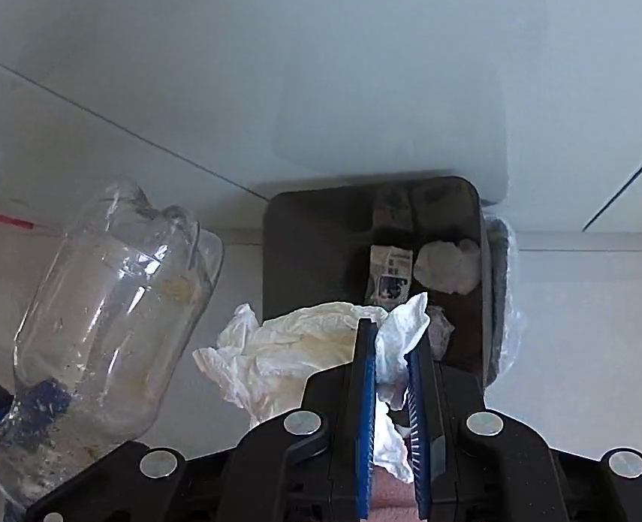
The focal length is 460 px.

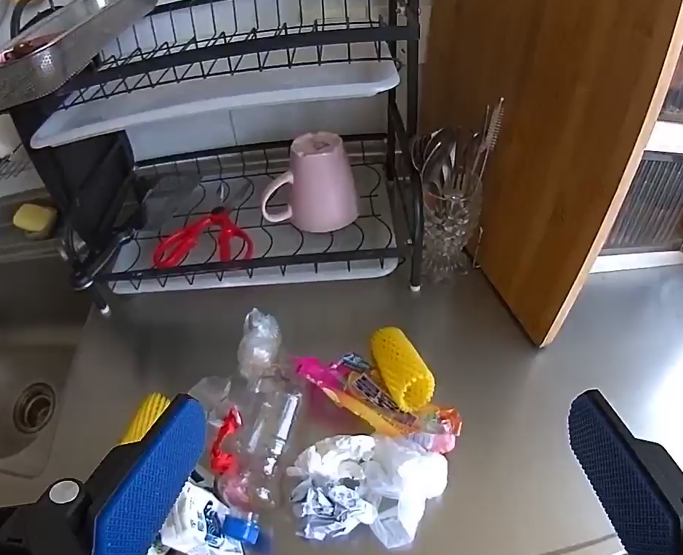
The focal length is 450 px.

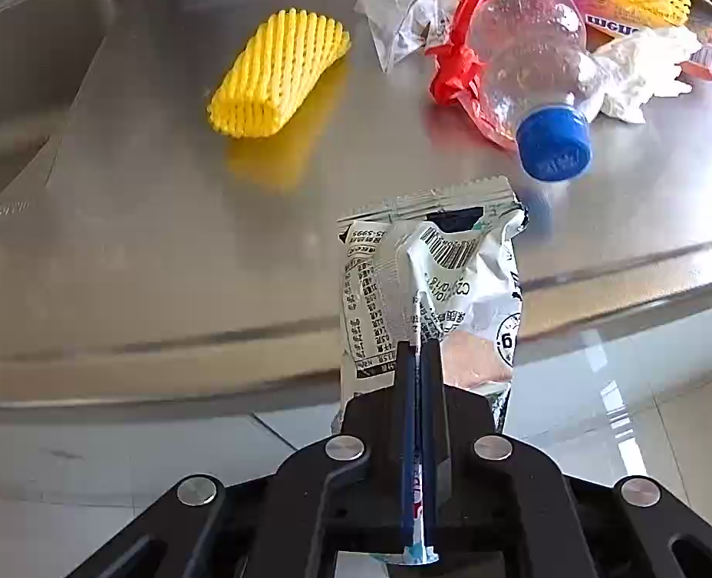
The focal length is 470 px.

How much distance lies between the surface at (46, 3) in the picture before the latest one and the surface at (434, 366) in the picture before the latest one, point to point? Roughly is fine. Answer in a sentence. Taking depth into account, the surface at (46, 3) in the picture before the latest one and the surface at (434, 366) in the picture before the latest one are 0.62 m apart.
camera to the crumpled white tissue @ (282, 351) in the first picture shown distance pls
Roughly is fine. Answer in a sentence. The distance from the camera to the crumpled white tissue @ (282, 351) in the first picture shown is 0.13 m.
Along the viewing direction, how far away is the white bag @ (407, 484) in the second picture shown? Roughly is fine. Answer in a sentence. The camera is separated from the white bag @ (407, 484) in the second picture shown by 0.33 m.
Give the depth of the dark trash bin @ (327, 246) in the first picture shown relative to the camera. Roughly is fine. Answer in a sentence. Measured from the camera, the dark trash bin @ (327, 246) in the first picture shown is 0.49 m away.
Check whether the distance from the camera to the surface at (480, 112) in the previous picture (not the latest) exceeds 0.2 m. yes
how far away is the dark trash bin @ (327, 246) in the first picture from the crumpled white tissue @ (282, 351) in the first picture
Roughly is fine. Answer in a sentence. The crumpled white tissue @ (282, 351) in the first picture and the dark trash bin @ (327, 246) in the first picture sit about 0.36 m from each other.
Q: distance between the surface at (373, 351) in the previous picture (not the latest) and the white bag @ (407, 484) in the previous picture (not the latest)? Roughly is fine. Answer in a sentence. As the crow flies, the surface at (373, 351) in the previous picture (not the latest) to the white bag @ (407, 484) in the previous picture (not the latest) is 0.15 m.
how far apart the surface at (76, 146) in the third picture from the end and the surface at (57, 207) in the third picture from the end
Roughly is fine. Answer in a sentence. From the surface at (76, 146) in the third picture from the end to the surface at (57, 207) in the third picture from the end it is 0.45 m.
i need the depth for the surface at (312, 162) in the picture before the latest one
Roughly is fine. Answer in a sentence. The image puts the surface at (312, 162) in the picture before the latest one at a depth of 0.49 m.
